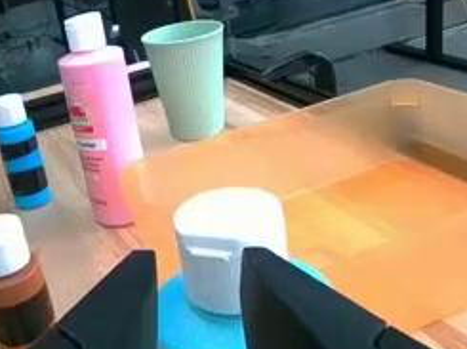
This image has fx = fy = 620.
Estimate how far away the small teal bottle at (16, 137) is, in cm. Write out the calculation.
Real span: about 10.1 cm
Endpoints: (5, 97), (36, 207)
Apparent span = sqrt((36 - 5)^2 + (207 - 97)^2) = 114 px
Distance = focal length * real span / apparent span = 620 * 10.1 / 114 = 54.9 cm
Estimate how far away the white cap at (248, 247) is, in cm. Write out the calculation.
Real span: about 2.5 cm
Endpoints: (182, 260), (285, 240)
Apparent span = sqrt((285 - 182)^2 + (260 - 240)^2) = 105 px
Distance = focal length * real span / apparent span = 620 * 2.5 / 105 = 14.8 cm
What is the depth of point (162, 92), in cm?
61.8
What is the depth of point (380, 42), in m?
3.636
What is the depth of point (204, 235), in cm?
14.4
